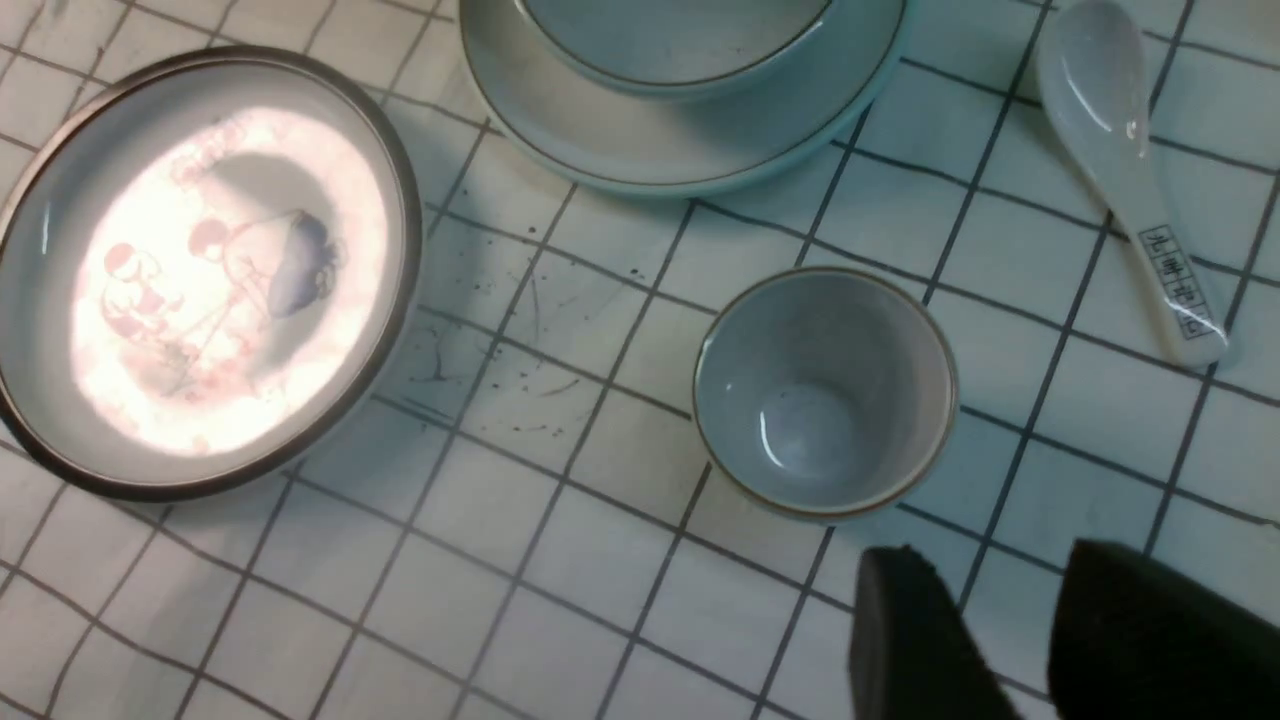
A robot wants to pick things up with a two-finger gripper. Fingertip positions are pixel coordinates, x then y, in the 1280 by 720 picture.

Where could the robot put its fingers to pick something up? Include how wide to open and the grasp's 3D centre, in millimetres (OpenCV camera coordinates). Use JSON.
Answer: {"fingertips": [[676, 394], [973, 430]], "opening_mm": 90, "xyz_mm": [50, 11, 278]}

